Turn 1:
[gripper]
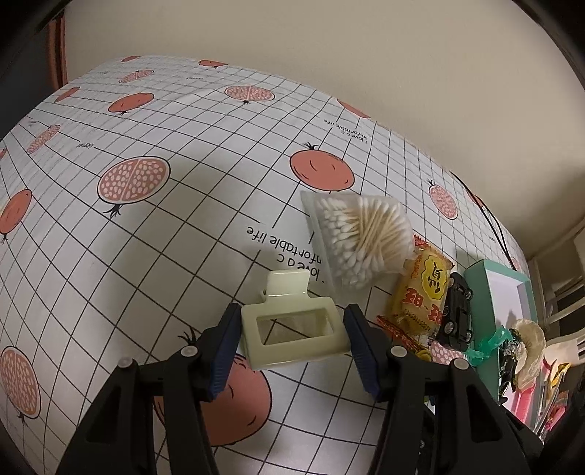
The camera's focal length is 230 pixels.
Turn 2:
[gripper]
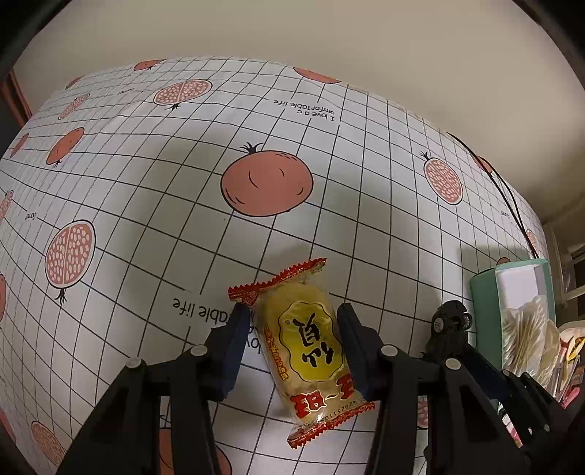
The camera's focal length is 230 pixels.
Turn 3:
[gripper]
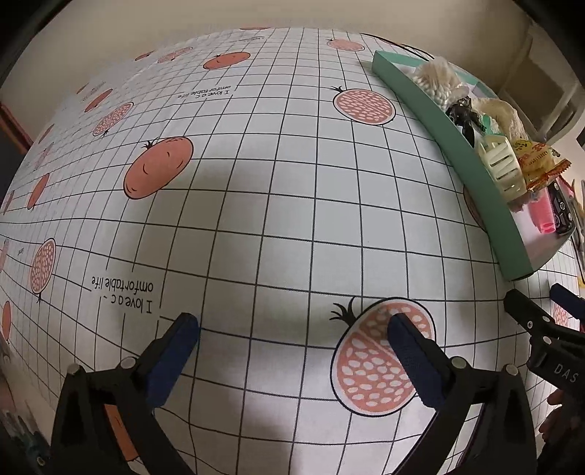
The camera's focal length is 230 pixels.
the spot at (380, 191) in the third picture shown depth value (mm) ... 142
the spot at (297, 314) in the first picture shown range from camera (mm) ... 114
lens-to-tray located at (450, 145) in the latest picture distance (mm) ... 145
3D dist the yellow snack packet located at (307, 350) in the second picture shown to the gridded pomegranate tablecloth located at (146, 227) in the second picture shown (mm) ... 135
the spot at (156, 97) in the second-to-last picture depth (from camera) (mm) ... 189
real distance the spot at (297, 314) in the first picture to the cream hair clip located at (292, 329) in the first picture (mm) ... 26
